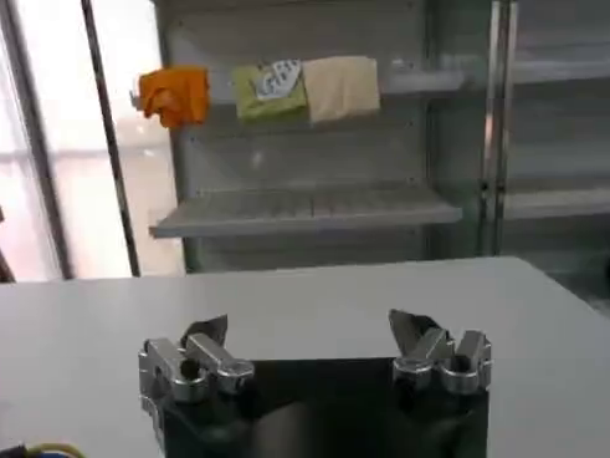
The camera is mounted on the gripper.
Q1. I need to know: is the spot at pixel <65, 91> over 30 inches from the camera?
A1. yes

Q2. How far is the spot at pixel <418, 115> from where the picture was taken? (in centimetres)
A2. Its depth is about 144.0 centimetres.

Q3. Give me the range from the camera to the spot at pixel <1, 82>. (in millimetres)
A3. I'd estimate 1710 millimetres.

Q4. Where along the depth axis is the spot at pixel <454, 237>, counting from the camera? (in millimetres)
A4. It's 1288 millimetres away.

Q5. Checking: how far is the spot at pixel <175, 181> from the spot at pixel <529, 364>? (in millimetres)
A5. Close to 1368 millimetres.

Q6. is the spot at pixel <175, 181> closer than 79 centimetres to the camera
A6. no

